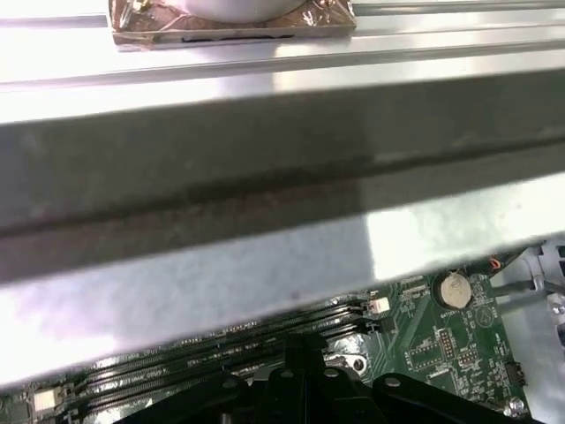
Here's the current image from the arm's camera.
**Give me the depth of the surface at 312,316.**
The depth is 17.8 cm.

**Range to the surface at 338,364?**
About 17.6 cm from the camera.

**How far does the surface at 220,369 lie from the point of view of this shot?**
It's about 16.2 cm away.

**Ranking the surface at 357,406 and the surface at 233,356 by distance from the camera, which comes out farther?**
The farther one is the surface at 233,356.

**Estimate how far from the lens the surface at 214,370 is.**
Its depth is about 16.1 cm.

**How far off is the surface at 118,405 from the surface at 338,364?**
They're about 10.4 cm apart.

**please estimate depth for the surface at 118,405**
That's 15.2 cm.

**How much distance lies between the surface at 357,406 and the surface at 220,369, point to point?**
That's roughly 8.8 cm.

